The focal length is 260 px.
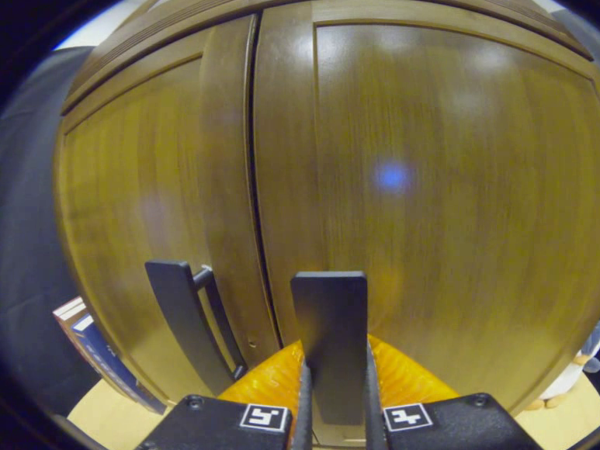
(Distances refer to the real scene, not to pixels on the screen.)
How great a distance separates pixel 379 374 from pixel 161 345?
0.738ft

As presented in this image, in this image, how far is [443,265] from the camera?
0.116 meters

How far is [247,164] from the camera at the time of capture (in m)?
0.129

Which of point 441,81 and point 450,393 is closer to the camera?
point 450,393

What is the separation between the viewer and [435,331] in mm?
126

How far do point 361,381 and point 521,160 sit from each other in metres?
0.159

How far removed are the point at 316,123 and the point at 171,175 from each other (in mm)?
96

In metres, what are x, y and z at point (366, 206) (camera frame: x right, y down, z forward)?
(0.033, -0.011, 0.120)

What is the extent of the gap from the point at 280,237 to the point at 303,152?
0.173 ft

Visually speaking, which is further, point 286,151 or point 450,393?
point 286,151

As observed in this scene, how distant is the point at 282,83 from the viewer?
11.3 cm

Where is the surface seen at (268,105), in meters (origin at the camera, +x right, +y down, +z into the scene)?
(-0.019, -0.072, 0.117)

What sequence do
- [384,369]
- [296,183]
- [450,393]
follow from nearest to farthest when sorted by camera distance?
[450,393], [384,369], [296,183]

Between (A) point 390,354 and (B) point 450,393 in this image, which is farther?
(A) point 390,354

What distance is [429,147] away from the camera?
10.3 cm

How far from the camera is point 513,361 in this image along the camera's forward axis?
0.371 feet

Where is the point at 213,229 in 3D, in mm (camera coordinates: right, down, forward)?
(-53, 2, 145)

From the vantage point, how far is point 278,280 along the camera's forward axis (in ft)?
0.475

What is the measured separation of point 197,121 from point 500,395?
358 millimetres

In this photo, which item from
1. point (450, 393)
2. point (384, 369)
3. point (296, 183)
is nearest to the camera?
point (450, 393)

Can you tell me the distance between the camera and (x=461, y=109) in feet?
0.305

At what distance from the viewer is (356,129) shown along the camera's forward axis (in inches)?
4.34

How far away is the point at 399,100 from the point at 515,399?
1.083 ft
